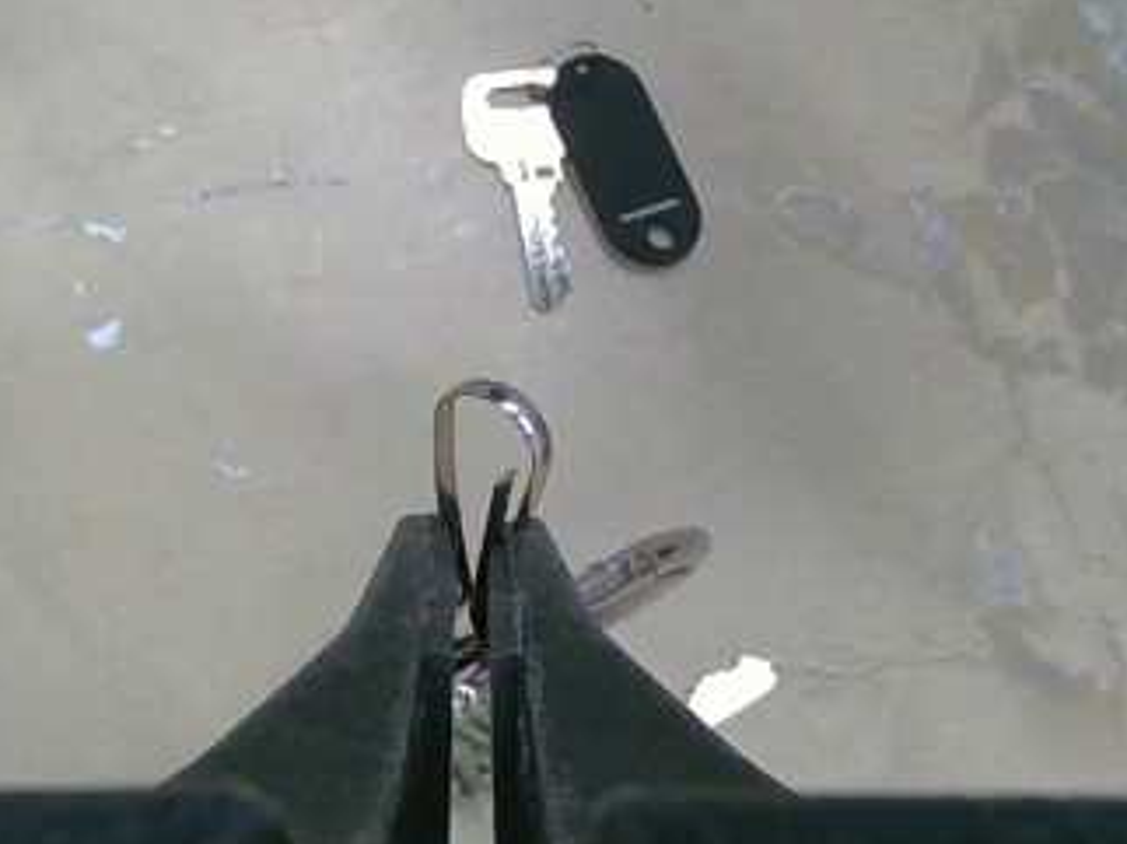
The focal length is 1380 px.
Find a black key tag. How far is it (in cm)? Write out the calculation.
Location: (621, 155)
Edges: (573, 57), (670, 263)
Size in pixels = √((670 − 573)² + (263 − 57)²) = 228 px
True size ≈ 5.0 cm
Depth = focal length × true size ÷ size in pixels = 1380 × 5.0 ÷ 228 = 30.3 cm
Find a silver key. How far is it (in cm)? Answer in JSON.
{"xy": [519, 138], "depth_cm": 29.2}
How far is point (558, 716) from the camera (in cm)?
9.0
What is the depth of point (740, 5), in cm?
30.7
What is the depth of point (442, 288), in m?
0.281
